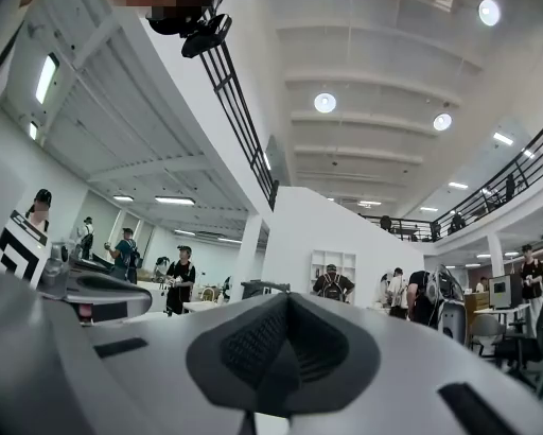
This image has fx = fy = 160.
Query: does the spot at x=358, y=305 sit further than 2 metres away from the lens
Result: Yes.
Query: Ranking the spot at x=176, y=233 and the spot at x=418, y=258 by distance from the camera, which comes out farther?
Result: The spot at x=176, y=233.
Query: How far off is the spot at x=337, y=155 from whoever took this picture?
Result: 6.54 metres.
